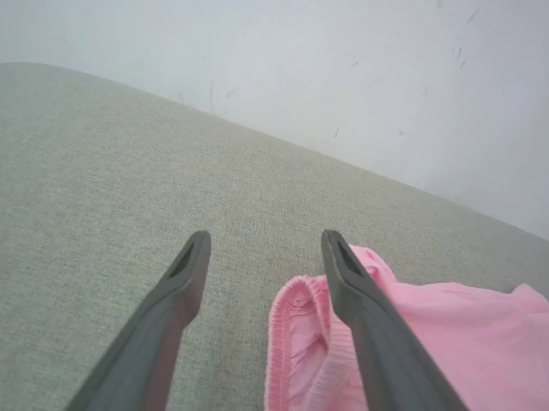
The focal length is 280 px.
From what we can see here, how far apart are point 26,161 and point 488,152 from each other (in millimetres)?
758

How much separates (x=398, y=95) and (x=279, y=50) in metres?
0.241

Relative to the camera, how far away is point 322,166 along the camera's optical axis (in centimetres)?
38.8

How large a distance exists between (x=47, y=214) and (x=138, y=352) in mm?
184

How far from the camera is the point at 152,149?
28.5cm

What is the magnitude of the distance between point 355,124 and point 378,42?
15.1cm

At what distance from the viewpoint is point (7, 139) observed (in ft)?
0.775

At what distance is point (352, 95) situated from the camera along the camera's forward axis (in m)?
0.536

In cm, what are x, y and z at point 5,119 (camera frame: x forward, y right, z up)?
(25.8, -25.5, 8.2)

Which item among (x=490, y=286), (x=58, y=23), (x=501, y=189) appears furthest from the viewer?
(x=501, y=189)

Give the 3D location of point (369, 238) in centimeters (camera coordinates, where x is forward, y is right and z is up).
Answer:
(28.5, 9.6, -3.4)

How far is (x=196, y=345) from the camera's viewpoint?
0.165 meters

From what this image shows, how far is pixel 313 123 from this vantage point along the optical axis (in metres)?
0.577

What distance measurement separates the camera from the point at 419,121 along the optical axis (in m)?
0.558

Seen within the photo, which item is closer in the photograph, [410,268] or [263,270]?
[263,270]

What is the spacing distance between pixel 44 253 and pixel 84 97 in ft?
0.802

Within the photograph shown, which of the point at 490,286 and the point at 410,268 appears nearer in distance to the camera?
the point at 410,268

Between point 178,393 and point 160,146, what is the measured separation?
0.225 metres

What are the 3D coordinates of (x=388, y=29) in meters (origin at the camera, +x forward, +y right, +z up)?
(0.463, 0.192, 0.298)

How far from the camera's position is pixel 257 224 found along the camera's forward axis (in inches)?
9.70

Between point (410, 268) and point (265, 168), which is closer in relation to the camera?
point (410, 268)

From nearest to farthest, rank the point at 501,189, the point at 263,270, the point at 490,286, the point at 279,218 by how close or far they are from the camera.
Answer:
the point at 263,270 → the point at 279,218 → the point at 490,286 → the point at 501,189

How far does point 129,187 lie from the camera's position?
0.764 feet
